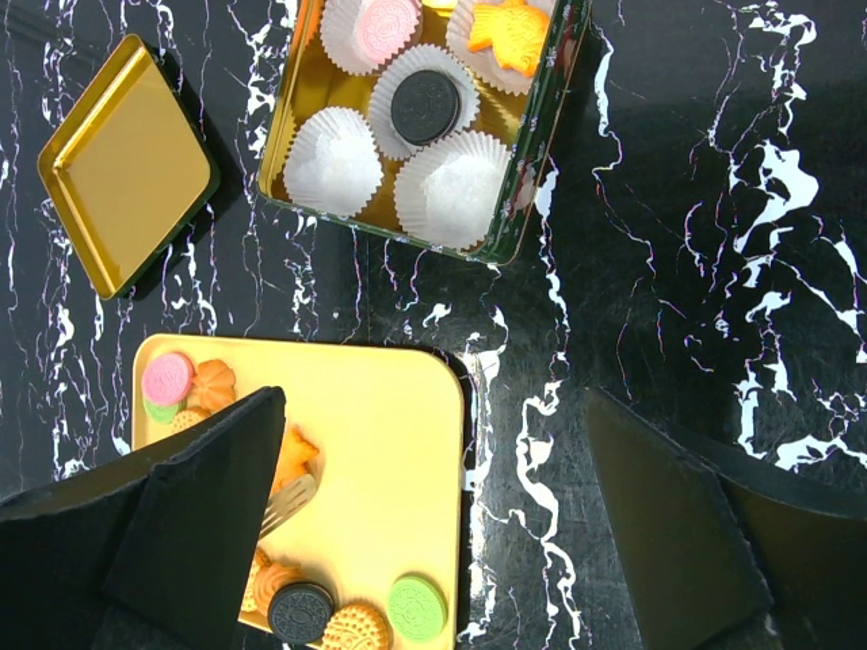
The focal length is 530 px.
<question>In a horizontally flipped copy of this photo, is the fish cookie seen at (512, 27) to the right or left of the pink cookie seen at (167, 379)?</question>
<answer>left</answer>
<question>From the camera's view, is it false that the orange cookie seen at (356, 626) is to the right of the gripper?</question>
<answer>yes</answer>
<question>If y coordinates were measured upward from the bottom edge of the photo, which of the orange cookie seen at (356, 626) or the fish cookie seen at (512, 27) would have the larger y?</question>
<answer>the fish cookie</answer>
<question>Rotate this image 180 degrees: would the fish cookie seen at (512, 27) then appear lower than the orange cookie seen at (356, 626)?</question>
<answer>yes</answer>
<question>If I put my fingers on the left side of the orange cookie seen at (356, 626), from the camera's view, are they between the orange cookie seen at (356, 626) and the pink cookie seen at (167, 379)?</question>
<answer>yes</answer>
